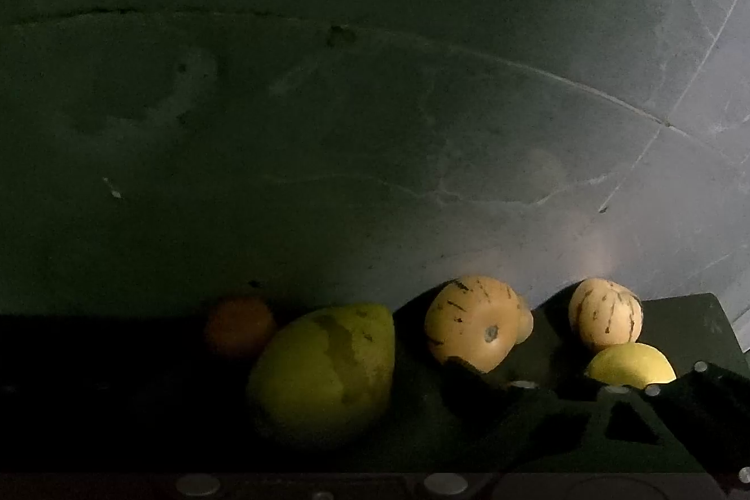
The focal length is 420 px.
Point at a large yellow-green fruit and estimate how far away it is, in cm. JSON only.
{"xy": [324, 375], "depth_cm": 13.0}
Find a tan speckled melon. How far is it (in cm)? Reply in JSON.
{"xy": [476, 324], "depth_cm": 17.1}
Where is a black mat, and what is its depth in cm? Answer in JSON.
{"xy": [35, 381], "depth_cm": 14.9}
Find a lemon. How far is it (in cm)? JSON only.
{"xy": [631, 364], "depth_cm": 16.4}
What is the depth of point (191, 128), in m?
0.106
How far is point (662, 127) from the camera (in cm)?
12.6
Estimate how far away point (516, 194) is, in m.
0.149
